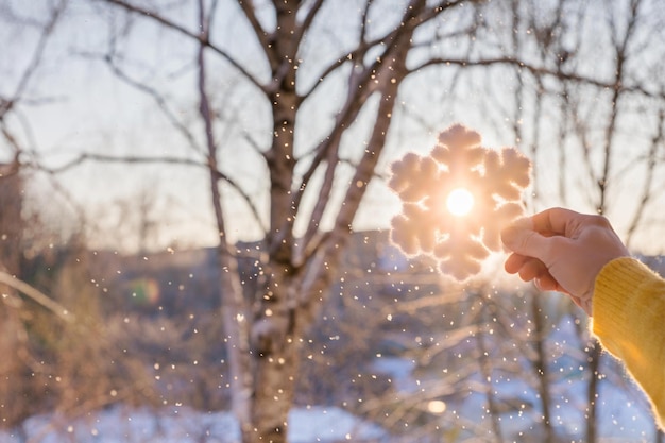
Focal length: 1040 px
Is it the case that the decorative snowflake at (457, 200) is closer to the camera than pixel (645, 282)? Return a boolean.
False

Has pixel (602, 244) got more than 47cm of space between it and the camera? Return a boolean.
True

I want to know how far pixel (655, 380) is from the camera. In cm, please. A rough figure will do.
Approximately 60cm.

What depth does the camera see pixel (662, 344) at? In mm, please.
Approximately 592mm.

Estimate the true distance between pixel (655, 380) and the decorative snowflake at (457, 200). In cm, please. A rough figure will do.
Approximately 22cm.

